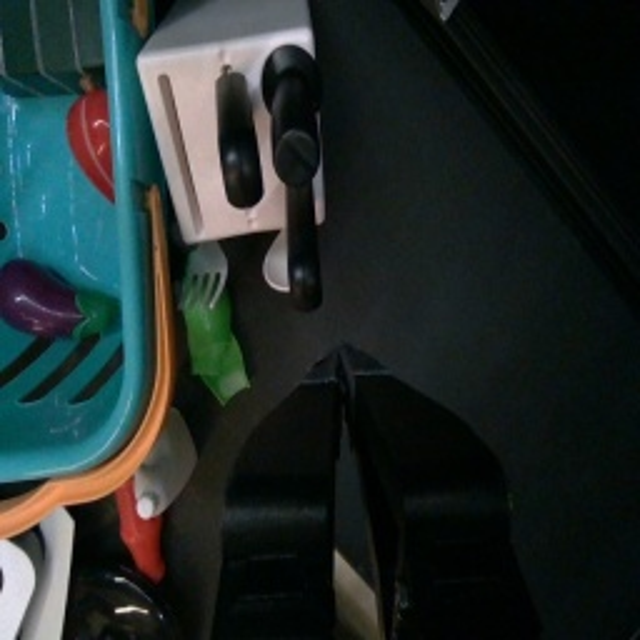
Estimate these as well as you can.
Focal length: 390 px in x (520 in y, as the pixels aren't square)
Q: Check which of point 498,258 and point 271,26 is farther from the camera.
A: point 498,258
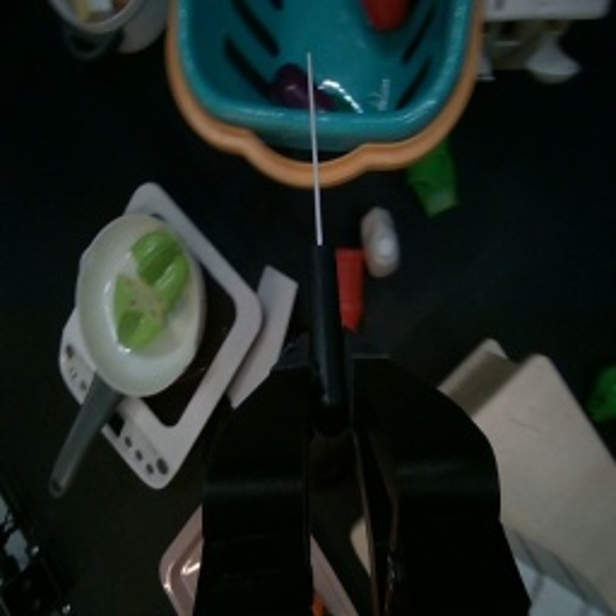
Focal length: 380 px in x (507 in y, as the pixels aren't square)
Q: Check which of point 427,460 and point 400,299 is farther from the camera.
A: point 400,299
